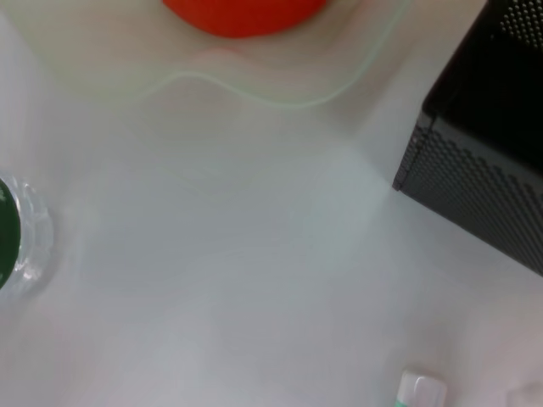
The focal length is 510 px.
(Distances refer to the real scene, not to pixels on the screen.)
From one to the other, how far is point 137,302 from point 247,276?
0.05 metres

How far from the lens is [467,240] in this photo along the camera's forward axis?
0.19m

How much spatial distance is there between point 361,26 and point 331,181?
0.06 m

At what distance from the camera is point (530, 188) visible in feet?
0.33

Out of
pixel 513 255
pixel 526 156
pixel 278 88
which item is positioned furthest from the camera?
pixel 278 88

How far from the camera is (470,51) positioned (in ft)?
0.31

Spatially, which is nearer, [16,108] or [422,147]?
[422,147]

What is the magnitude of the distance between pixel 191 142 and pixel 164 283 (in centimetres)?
6.0

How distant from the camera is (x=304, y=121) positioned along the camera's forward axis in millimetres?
210

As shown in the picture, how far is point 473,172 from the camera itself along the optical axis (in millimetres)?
114

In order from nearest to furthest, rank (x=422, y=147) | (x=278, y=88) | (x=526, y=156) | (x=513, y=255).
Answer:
(x=526, y=156), (x=422, y=147), (x=513, y=255), (x=278, y=88)

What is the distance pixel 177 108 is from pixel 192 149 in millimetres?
19

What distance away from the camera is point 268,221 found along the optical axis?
20.7 centimetres

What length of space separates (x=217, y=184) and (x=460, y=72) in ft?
0.44

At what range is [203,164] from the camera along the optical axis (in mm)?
214

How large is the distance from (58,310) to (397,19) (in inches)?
7.24

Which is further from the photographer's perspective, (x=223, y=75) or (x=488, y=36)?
(x=223, y=75)

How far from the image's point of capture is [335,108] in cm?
20.8

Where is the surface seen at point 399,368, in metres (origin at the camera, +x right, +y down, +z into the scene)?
(0.045, 0.061, 0.193)

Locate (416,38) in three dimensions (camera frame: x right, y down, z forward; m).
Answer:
(0.055, -0.066, 0.206)

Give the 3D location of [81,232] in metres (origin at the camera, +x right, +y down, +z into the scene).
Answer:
(-0.083, 0.012, 0.219)

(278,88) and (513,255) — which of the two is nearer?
(513,255)

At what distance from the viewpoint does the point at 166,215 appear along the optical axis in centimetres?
21.4
